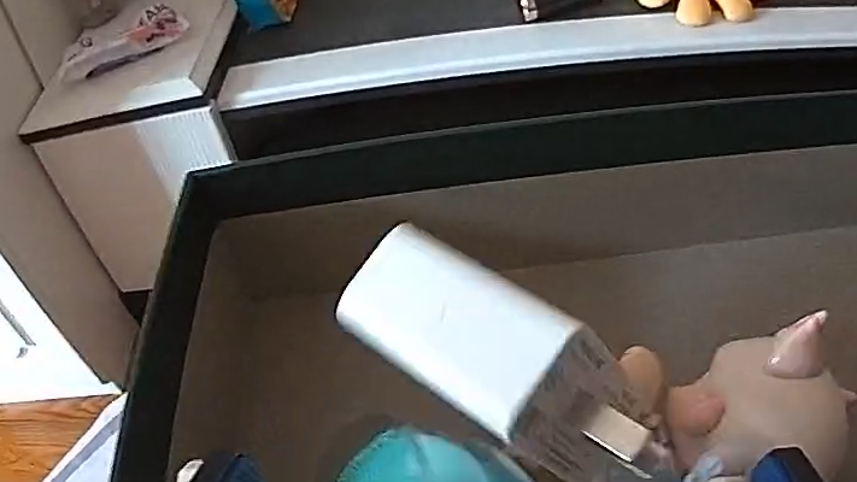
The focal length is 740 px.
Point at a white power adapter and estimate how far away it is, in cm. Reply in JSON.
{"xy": [482, 353], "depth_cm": 12.0}
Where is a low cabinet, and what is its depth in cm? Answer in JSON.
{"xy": [615, 34], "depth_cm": 88.4}
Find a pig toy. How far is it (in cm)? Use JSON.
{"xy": [772, 395], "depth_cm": 13.7}
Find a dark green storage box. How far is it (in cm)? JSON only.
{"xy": [759, 142], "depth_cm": 20.2}
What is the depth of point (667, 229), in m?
0.22
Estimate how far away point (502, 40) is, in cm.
89.7
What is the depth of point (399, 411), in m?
0.20
